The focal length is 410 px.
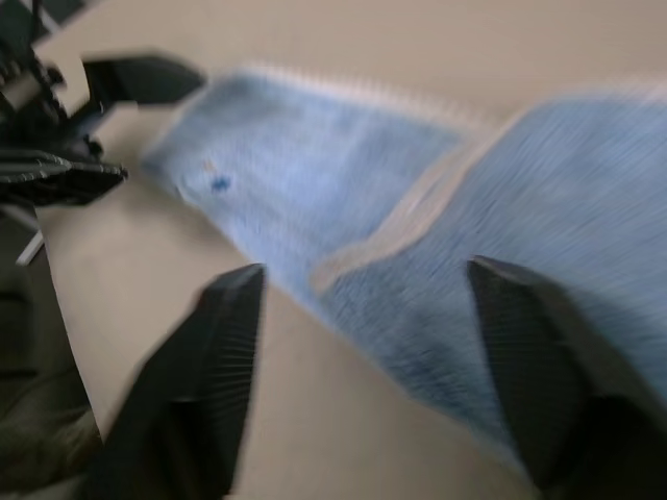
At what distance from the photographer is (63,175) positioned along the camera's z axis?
0.16 m

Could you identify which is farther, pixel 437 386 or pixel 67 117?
pixel 67 117

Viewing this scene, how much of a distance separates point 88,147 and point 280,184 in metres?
0.12

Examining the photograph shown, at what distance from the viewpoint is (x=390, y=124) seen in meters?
0.19

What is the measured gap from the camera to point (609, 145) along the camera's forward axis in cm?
12.1

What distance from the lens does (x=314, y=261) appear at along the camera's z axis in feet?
0.53

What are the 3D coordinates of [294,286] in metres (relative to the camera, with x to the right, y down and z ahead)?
(-0.013, 0.014, 0.157)

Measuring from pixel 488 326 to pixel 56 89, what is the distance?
23.9cm

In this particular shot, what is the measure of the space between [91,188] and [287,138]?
0.313 ft

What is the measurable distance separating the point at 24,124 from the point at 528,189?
0.738ft

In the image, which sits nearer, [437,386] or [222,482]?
[222,482]

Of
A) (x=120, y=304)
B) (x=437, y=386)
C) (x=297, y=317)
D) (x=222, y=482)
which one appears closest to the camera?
(x=222, y=482)

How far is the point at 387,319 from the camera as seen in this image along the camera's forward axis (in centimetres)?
12.3

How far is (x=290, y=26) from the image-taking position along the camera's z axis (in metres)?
0.28

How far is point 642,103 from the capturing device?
0.12 metres

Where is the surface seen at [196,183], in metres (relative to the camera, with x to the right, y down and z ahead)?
(-0.071, -0.036, 0.223)

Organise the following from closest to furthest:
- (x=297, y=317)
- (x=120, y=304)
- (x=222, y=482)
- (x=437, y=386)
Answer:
1. (x=222, y=482)
2. (x=437, y=386)
3. (x=297, y=317)
4. (x=120, y=304)

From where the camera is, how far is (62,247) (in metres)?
0.25

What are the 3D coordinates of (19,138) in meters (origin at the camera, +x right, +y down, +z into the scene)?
(-0.148, -0.054, 0.195)

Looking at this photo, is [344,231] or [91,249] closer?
[344,231]

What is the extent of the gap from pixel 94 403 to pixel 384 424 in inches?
5.44

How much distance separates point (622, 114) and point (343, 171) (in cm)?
10.3

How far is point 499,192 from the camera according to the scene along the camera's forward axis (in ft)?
0.42
